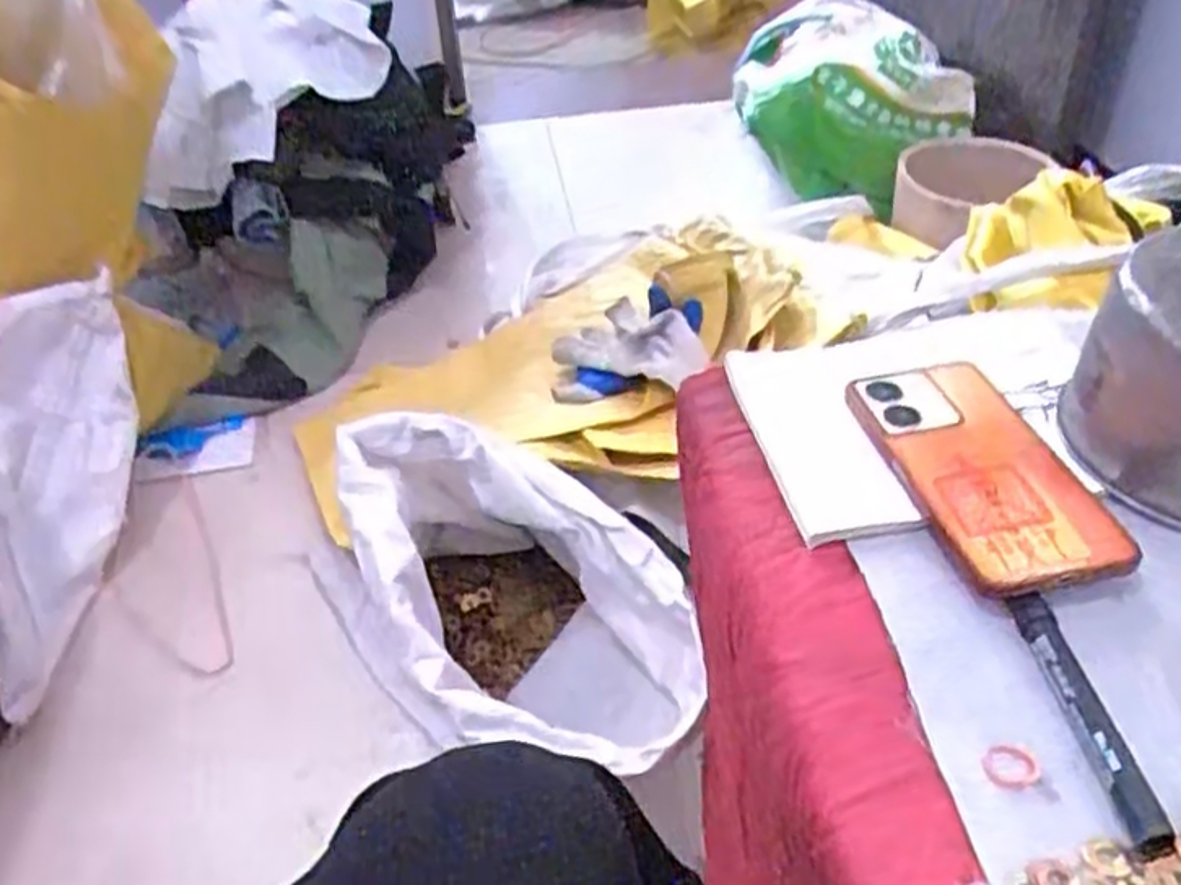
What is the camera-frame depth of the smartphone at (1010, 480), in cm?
50.9
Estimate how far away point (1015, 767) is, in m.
0.404
